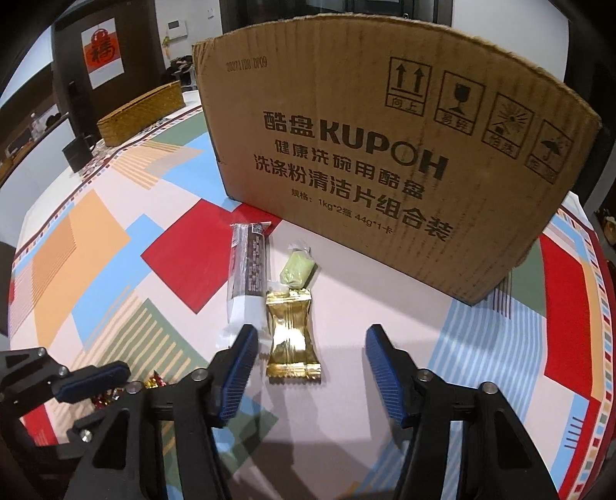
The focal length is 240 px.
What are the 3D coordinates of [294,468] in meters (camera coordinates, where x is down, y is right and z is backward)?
(0.108, -0.009, -0.092)

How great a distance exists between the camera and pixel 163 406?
0.201 feet

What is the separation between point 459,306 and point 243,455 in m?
0.166

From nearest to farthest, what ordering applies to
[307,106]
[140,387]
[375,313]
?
1. [140,387]
2. [307,106]
3. [375,313]

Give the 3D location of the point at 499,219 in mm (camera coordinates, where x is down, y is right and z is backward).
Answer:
(-21, 89, -85)

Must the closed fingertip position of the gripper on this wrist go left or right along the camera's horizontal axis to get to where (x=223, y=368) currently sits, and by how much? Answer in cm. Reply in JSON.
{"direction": "left", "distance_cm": 3.6}

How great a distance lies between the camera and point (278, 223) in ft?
0.624

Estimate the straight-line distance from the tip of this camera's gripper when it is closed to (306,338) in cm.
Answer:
0.6

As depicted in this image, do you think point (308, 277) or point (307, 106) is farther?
point (308, 277)

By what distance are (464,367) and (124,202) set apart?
396 mm

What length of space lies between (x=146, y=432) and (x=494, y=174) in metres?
0.161

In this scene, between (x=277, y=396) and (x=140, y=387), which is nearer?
(x=140, y=387)

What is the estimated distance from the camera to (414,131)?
0.269 ft

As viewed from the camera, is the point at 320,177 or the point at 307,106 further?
the point at 320,177

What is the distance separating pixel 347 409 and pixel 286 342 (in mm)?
51

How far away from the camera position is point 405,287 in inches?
6.00

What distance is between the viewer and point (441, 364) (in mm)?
121

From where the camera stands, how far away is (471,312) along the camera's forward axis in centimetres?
13.8

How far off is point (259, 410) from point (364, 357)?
0.067 meters

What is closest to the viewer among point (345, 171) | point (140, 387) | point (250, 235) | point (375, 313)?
point (140, 387)

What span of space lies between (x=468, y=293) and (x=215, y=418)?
0.511 feet

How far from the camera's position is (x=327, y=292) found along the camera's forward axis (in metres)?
0.155

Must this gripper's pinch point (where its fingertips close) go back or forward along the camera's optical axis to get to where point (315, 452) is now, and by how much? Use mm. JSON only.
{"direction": "back", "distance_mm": 32}

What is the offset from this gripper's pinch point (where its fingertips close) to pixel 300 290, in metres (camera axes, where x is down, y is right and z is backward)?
(-0.020, -0.008, -0.023)

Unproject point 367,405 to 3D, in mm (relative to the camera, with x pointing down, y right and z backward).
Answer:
(77, 31, -112)

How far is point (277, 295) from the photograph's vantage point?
147 millimetres

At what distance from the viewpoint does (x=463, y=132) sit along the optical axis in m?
0.069
